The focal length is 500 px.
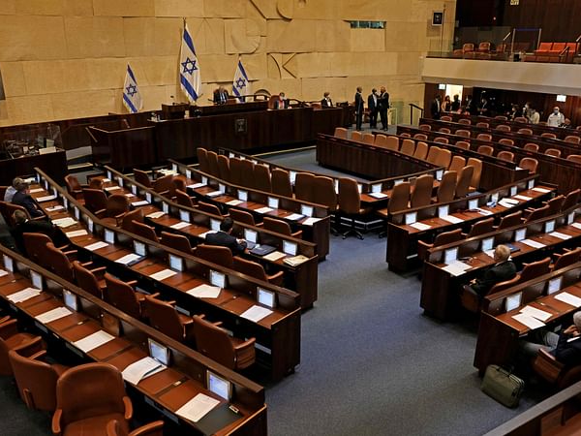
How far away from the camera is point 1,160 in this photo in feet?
33.7

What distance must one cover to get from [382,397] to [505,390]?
3.79ft

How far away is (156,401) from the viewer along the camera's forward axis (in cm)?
375

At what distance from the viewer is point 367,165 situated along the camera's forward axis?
12.5 meters

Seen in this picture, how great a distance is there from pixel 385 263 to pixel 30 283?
5001 mm

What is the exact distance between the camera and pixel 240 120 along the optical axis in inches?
560

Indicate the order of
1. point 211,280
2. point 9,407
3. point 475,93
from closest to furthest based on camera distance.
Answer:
1. point 9,407
2. point 211,280
3. point 475,93

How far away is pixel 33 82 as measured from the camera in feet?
44.2

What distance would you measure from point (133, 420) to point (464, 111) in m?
17.9

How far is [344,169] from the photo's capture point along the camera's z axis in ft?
43.5

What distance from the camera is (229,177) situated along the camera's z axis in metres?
10.9

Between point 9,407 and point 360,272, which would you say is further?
point 360,272

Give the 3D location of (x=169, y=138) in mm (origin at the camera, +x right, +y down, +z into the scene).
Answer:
(-3169, -2103, 13096)

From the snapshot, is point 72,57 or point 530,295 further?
point 72,57

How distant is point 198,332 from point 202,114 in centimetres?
1030

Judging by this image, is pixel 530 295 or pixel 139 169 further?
pixel 139 169

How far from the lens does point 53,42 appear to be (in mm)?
13567

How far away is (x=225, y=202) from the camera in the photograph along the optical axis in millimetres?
8712

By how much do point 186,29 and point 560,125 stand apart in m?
11.9

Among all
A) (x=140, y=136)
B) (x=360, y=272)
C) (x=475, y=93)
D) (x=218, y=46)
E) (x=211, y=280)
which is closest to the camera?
(x=211, y=280)

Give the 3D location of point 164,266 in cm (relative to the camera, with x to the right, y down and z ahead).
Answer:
(-155, 60, 611)

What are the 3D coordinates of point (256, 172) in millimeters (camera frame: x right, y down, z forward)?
(-700, -921, 10154)

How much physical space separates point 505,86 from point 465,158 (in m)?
7.23
